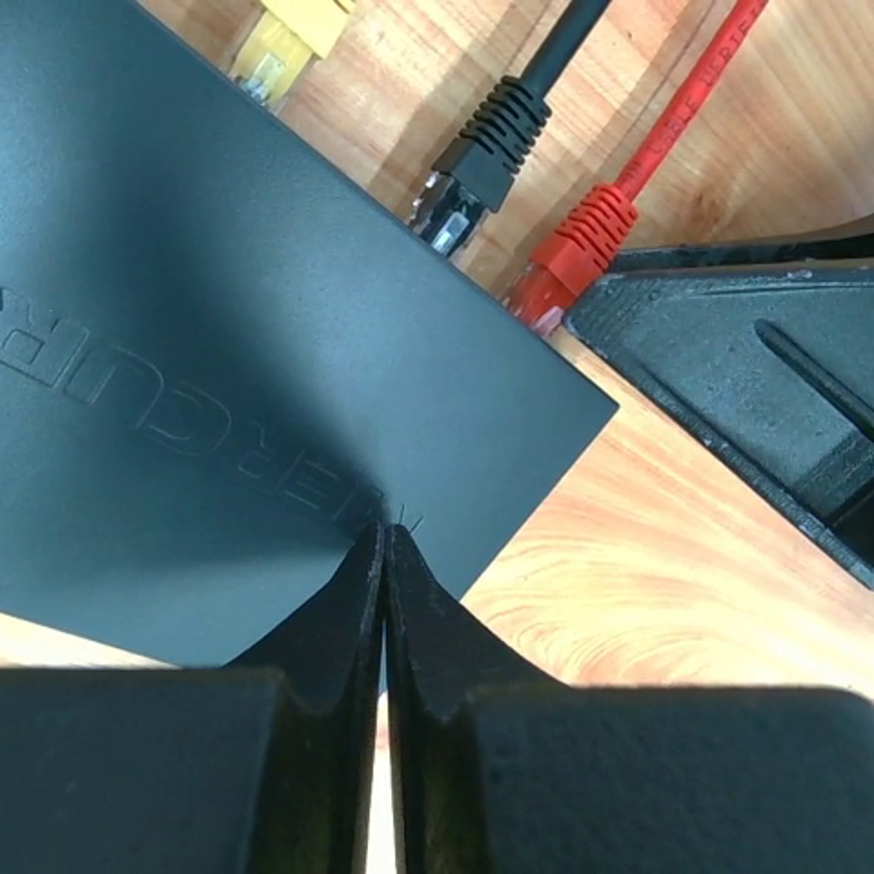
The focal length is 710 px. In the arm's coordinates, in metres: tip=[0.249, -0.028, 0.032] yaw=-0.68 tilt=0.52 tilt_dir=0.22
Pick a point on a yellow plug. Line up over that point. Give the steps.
Yellow plug: pixel (288, 35)
Going straight down, the gripper lands at: (381, 540)
Error right in the picture ≈ -0.010 m
Error up in the picture ≈ 0.093 m
Picture right, in the arm's axes = (cos(yaw), sin(yaw)) = (cos(-0.68), sin(-0.68)) = (0.778, -0.629)
Picture up, in the arm's axes = (-sin(yaw), cos(yaw)) = (0.629, 0.778)
Move = error right · picture right + error up · picture up = -0.010 · (0.778, -0.629) + 0.093 · (0.629, 0.778) = (0.051, 0.079) m
Goal = tip + move = (0.249, -0.028) + (0.051, 0.079) = (0.300, 0.051) m
Length of the move = √(0.051² + 0.079²) = 0.094 m
Lined up before moving (within 0.02 m)? 0.094 ≥ 0.02, so no
